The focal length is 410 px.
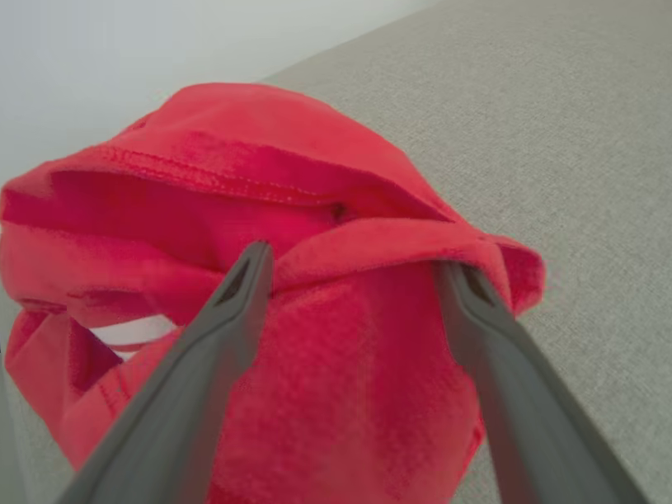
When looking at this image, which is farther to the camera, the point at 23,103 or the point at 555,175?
the point at 23,103

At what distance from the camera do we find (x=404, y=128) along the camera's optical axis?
337 millimetres

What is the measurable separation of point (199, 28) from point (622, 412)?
73.0cm

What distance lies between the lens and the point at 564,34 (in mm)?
418

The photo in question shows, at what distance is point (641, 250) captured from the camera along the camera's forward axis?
0.226m

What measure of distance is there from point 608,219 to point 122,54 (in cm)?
66.7

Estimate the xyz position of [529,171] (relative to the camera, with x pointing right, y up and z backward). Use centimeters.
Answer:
(13.3, 5.5, -28.2)

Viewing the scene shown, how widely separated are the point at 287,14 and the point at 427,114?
508 millimetres

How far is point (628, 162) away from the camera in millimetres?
275

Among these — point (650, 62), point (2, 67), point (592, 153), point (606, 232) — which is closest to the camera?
point (606, 232)

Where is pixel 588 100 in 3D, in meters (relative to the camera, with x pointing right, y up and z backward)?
(0.204, 0.123, -0.331)

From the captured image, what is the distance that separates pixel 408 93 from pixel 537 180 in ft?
0.508

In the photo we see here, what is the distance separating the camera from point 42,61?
557 mm

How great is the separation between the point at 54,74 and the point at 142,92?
0.400ft

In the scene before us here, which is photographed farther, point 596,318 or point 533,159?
point 533,159

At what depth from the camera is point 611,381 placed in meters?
0.179

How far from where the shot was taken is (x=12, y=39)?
52.5 cm

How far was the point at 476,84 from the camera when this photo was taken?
37.1 centimetres

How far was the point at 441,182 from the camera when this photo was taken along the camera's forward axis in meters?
0.285

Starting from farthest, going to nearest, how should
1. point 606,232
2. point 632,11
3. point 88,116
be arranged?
1. point 88,116
2. point 632,11
3. point 606,232

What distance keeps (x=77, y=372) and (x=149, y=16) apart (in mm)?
630

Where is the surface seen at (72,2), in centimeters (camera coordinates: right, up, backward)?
(-35.4, 33.5, -54.3)
